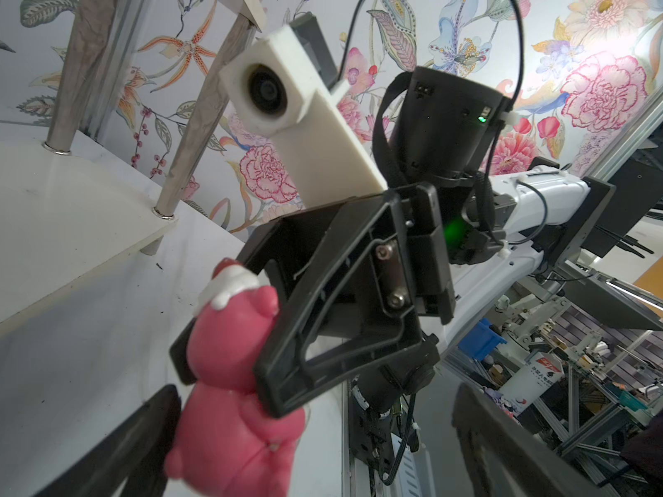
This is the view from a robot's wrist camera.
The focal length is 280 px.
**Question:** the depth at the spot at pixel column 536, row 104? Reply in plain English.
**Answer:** I'd estimate 62.4 centimeters.

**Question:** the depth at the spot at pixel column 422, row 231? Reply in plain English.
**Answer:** I'd estimate 12.9 centimeters.

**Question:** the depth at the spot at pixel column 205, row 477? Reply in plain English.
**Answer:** I'd estimate 7.2 centimeters.

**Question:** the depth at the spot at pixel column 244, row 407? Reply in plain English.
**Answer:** I'd estimate 7.7 centimeters.

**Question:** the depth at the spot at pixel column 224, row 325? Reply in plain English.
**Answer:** I'd estimate 8.1 centimeters.

